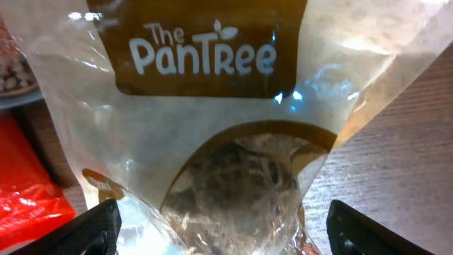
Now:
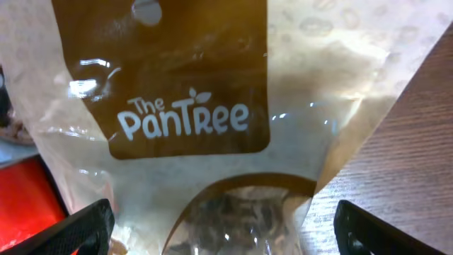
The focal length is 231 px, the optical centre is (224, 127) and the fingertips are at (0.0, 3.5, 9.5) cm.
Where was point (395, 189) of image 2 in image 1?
[384, 146]
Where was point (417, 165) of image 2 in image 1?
[408, 121]
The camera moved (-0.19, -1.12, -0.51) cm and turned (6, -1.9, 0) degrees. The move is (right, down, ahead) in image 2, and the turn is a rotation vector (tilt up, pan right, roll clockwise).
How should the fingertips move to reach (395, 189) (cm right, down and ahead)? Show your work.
Match in image 1: (384, 146)
Lens distortion: small
Corrected for the turn = (384, 146) rotated by (-6, 1.9, 0) degrees = (398, 171)
Parallax in y = 171 - 189 = -18 px
Pixels from centre = 171 - 127 = 44 px
Depth = (focal length × move down - pixels from centre × move ahead) / parallax = (231 × (-1.12) - 44 × (-0.51)) / (-18) = (-258.72 - (-22.44)) / (-18) = -236.28 / (-18) = 13.1 cm
Right of the camera = (x - centre x) × depth / focal length = (395 - 224) × 13.1 / 231 = 9.7 cm
Down from the camera = (y - centre y) × depth / focal length = (189 - 127) × 13.1 / 231 = 3.5 cm
Offset = (right, down, depth) - fingertips = (9.7, 3.5, 13.1) - (0.0, 3.5, 9.5) = (9.7, 0.0, 3.6) cm
Would the fingertips close on that exact spot? no
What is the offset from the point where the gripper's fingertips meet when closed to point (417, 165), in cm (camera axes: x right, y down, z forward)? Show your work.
Match in image 1: (408, 121)
Lens distortion: small
Corrected for the turn = (408, 121) rotated by (-6, 1.9, 0) degrees = (421, 145)
Parallax in y = 145 - 165 = -20 px
Pixels from centre = 145 - 127 = 18 px
Depth = (focal length × move down - pixels from centre × move ahead) / parallax = (231 × (-1.12) - 18 × (-0.51)) / (-20) = (-258.72 - (-9.18)) / (-20) = -249.54 / (-20) = 12.5 cm
Right of the camera ≈ 10.6 cm
Down from the camera ≈ 2.1 cm
Offset = (right, down, depth) - fingertips = (10.6, 2.1, 12.5) - (0.0, 3.5, 9.5) = (10.6, -1.4, 3.0) cm
Would the fingertips close on that exact spot? no
